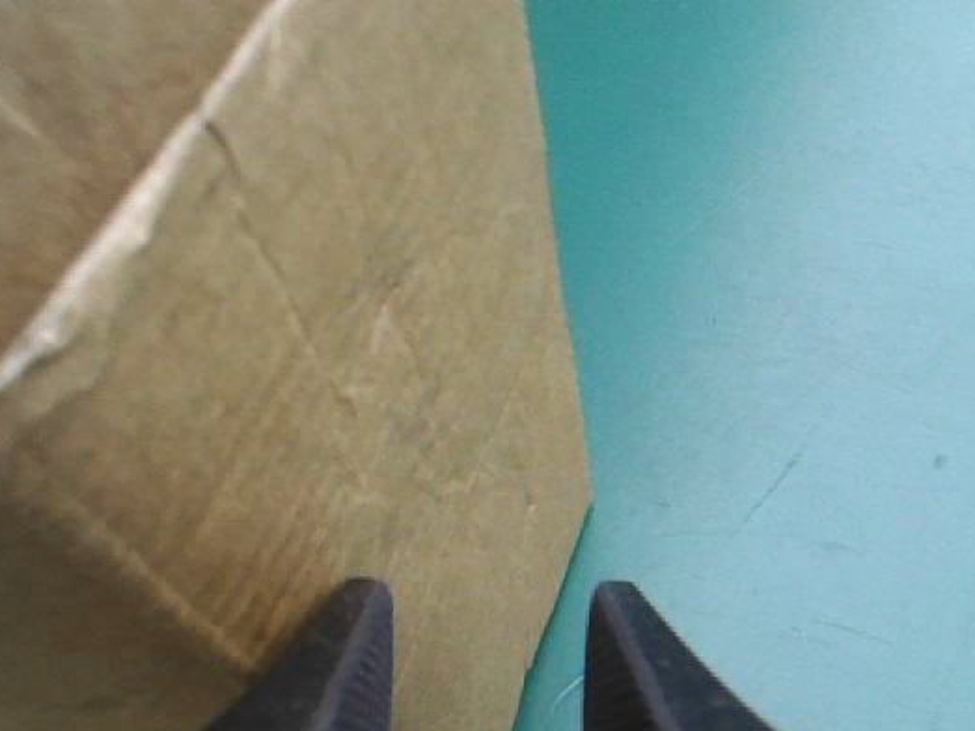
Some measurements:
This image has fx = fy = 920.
If I wanted my jaws lined up with the teal-green cover at pixel [815, 280], how far would I slide sideways? Measure in cm. No need to be exact. Count right as positive.
Answer: 10
Do you know how far the fingertips are from the box at pixel [258, 373]? Measure in cm. No need to be exact.
Answer: 5
What's the vertical misalignment between the gripper heading and the teal-green cover at pixel [815, 280], seen in the wrist cam? Measure in cm. No need to be exact. Use signs: + is up.
Answer: 1
Along the direction of approach, how far does the teal-green cover at pixel [815, 280] lie ahead of the tips? Measure in cm. No need to be exact.
Answer: 17
